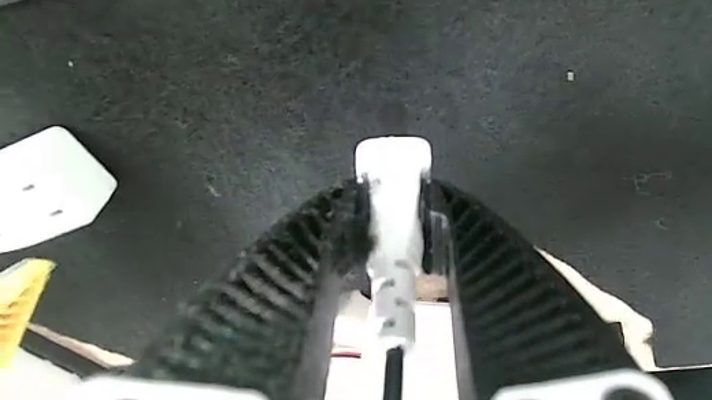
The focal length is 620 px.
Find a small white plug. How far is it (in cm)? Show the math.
Position in the image: (393, 166)
Endpoints: (393, 137), (393, 347)
Apparent size = 347 - 137 = 210 px
Physical size: about 4.3 cm
Depth = focal length * physical size / apparent size = 620 * 4.3 / 210 = 12.7 cm
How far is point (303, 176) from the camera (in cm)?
20.7
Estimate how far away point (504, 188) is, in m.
0.20
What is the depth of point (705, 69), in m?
0.17
